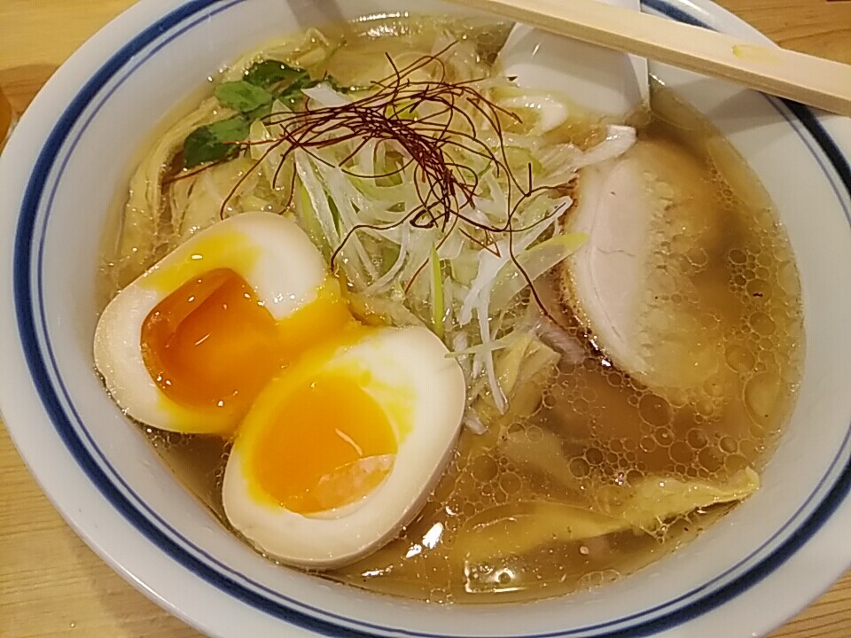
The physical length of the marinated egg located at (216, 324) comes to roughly 5.4 cm.
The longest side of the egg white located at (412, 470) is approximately 5.7 cm.
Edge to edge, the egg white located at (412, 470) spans 4.0 cm.
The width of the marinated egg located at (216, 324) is 3.5 cm.
